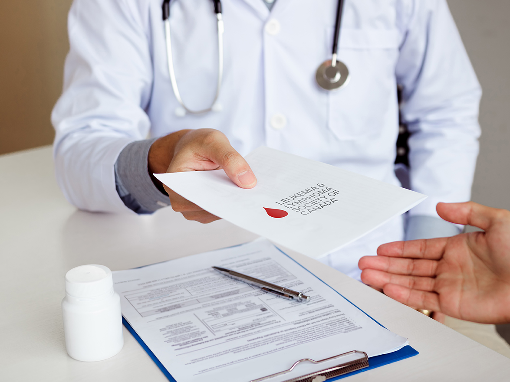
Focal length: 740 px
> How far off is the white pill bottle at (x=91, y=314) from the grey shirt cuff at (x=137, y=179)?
approx 29.7 centimetres
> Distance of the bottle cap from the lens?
Somewhere near 62.4 centimetres.
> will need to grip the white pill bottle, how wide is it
Something like 4.9 centimetres.
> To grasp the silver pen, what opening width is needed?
0.8 centimetres or so.
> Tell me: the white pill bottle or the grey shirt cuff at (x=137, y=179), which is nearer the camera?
The white pill bottle.
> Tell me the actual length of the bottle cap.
Around 4.1 centimetres long.
